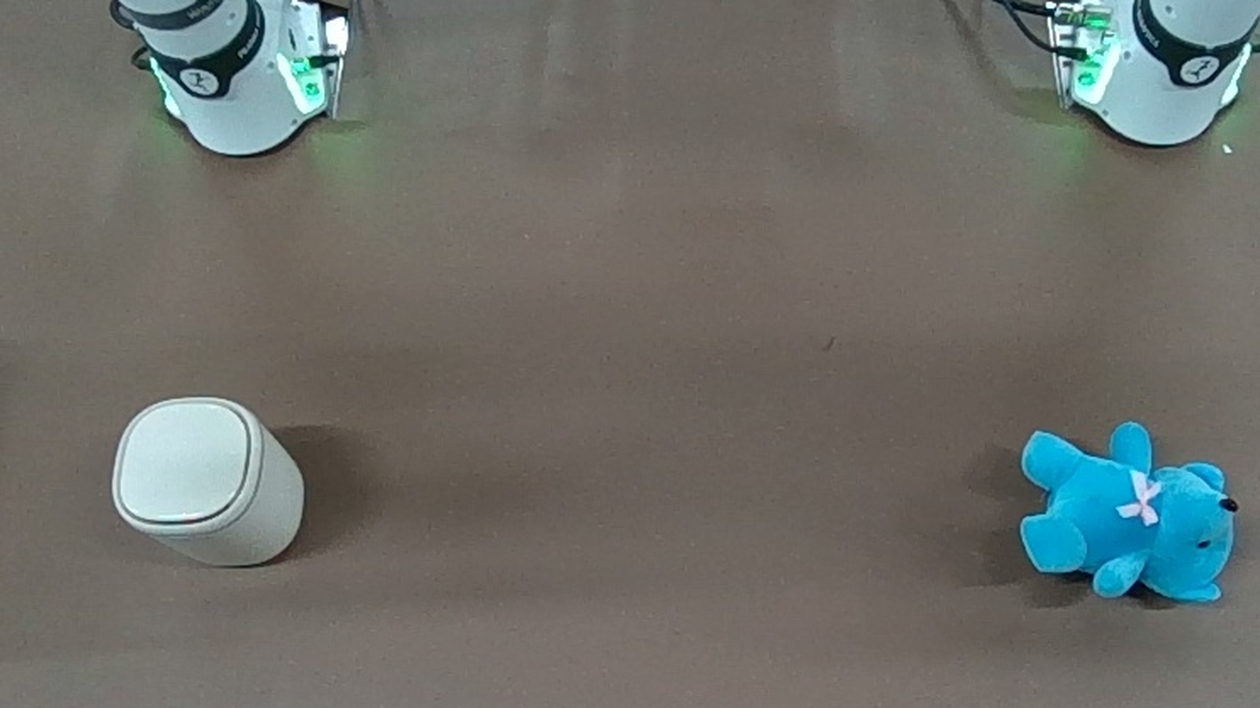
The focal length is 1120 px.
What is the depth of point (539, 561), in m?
1.117
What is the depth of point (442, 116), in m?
1.308
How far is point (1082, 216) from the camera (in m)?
1.243
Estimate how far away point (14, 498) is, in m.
1.147
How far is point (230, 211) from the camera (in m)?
1.272
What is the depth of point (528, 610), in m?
1.099
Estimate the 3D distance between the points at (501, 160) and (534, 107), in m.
0.078
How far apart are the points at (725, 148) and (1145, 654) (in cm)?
70.5
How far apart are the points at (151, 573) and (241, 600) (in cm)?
9.8
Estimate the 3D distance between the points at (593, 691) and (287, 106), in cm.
75.8
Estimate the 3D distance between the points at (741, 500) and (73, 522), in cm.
67.9
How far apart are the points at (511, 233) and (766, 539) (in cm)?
45.4
